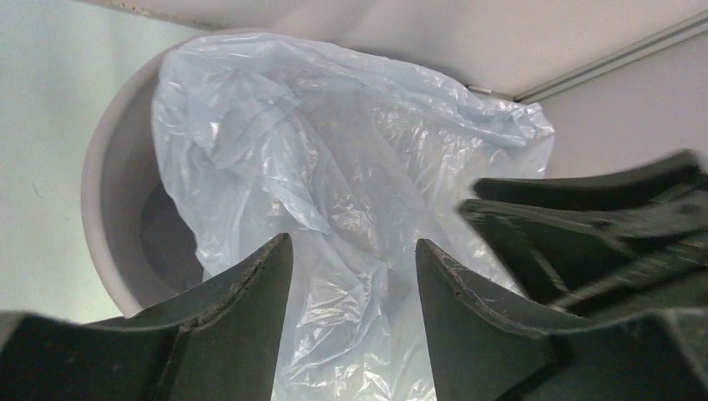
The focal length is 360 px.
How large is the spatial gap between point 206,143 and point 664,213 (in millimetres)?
219

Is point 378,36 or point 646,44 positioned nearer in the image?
point 378,36

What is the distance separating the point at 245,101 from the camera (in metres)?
0.178

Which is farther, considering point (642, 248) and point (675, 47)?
point (675, 47)

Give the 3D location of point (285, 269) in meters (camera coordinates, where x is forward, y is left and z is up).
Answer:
(0.138, 0.027, -0.026)

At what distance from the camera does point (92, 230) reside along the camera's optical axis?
19.1 cm

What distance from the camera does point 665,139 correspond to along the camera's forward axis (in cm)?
64.8

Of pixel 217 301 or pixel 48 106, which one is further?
pixel 48 106

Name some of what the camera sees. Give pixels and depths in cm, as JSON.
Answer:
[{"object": "grey trash bin", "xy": [103, 188], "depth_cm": 20.9}]

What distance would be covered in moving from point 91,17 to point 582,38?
782 mm

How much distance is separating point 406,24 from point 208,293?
576mm

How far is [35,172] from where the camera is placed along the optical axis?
1.266ft

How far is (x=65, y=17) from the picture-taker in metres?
0.421

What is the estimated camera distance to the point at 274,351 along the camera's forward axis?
0.118 metres

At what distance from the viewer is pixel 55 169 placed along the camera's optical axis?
395 mm

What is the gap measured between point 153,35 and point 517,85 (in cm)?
73.7

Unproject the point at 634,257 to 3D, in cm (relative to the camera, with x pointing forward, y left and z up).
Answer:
(17.2, -13.5, -2.7)

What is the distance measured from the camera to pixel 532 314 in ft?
0.230
